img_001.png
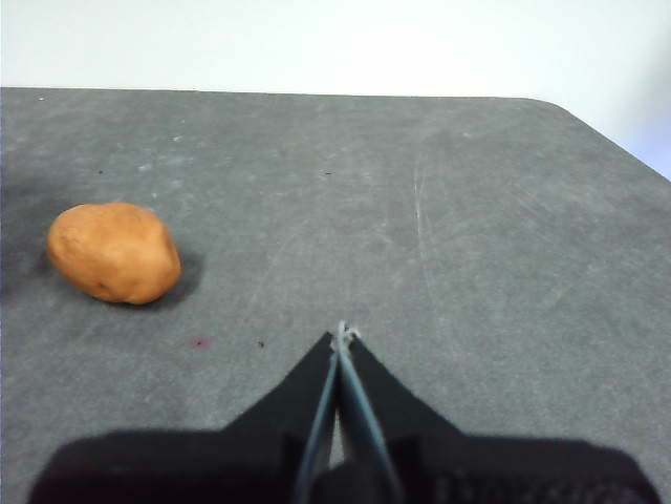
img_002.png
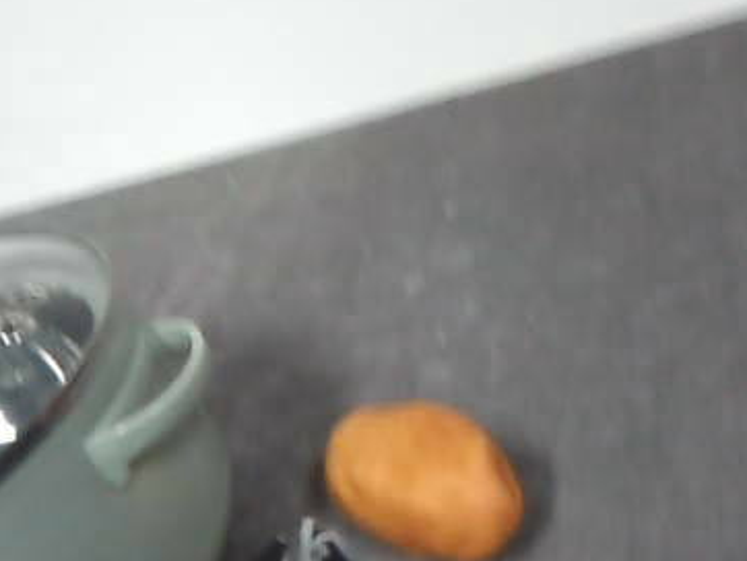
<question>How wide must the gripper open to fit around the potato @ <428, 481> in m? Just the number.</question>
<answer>0.086</answer>
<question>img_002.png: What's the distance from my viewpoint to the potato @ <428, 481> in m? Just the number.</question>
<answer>0.358</answer>
